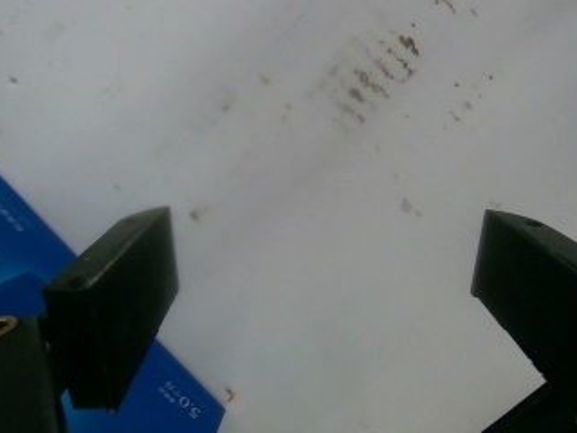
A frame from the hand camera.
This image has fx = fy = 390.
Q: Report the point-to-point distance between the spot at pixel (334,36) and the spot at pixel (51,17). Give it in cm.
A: Best guess: 19 cm.
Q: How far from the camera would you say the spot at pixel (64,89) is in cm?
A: The depth is 26 cm.
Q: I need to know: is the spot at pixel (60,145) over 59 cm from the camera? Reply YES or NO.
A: NO
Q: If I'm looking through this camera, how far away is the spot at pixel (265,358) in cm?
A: Roughly 28 cm from the viewpoint.
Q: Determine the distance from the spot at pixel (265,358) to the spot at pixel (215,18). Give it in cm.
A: Roughly 23 cm in a straight line.
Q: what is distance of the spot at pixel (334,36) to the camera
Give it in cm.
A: 25 cm.
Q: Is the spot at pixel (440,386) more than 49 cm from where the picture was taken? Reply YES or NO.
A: NO
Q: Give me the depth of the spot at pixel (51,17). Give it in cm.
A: Close to 26 cm.
